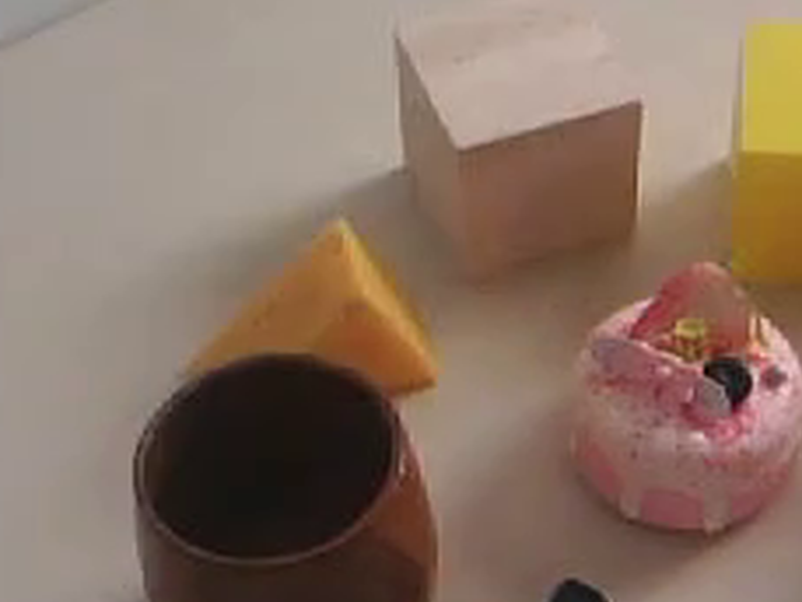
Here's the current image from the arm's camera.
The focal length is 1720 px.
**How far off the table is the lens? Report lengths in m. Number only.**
0.413

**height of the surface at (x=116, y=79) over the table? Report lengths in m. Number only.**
0.000

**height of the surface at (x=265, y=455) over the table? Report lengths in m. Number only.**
0.050

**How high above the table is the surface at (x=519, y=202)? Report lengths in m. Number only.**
0.033

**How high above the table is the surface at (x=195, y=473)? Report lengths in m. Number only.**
0.057

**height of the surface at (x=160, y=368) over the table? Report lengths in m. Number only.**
0.000

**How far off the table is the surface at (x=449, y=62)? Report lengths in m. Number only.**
0.063

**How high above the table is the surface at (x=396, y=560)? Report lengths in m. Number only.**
0.061

